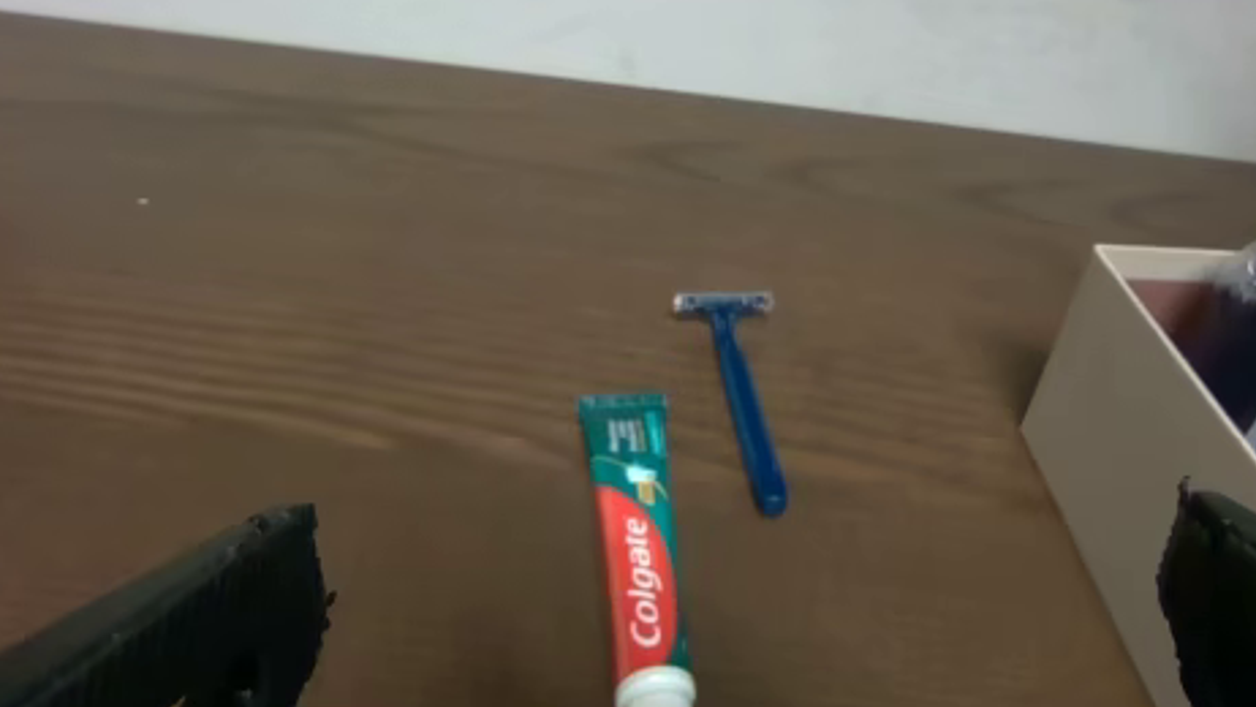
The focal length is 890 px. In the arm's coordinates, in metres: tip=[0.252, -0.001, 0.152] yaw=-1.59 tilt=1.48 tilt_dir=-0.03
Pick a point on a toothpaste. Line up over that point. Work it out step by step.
Toothpaste: pixel (621, 417)
Spot straight below the gripper: below the picture
Error right in the picture ~ -0.018 m
Error up in the picture ~ 0.184 m
Picture right, in the arm's axes = (cos(yaw), sin(yaw)) = (cos(-1.59), sin(-1.59)) = (-0.019, -1.000)
Picture up, in the arm's axes = (-sin(yaw), cos(yaw)) = (1.000, -0.019)
Move = error right * picture right + error up * picture up = -0.018 * (-0.019, -1.000) + 0.184 * (1.000, -0.019) = (0.184, 0.015) m
New position = tip + move = (0.252, -0.001) + (0.184, 0.015) = (0.436, 0.014) m
Distance to move = sqrt(0.184**2 + 0.015**2) = 0.185 m
Lined up to begin with (within 0.02 m)? 0.185 >= 0.02, so no
